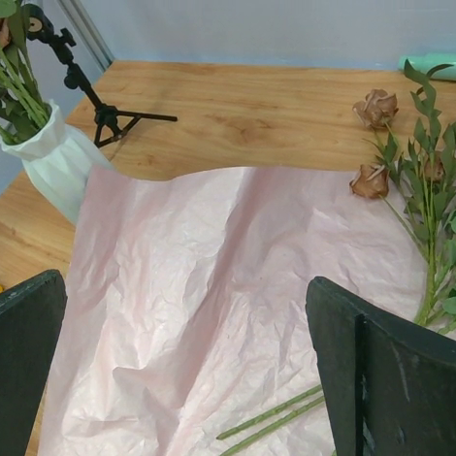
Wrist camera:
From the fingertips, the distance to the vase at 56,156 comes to 12 inches.
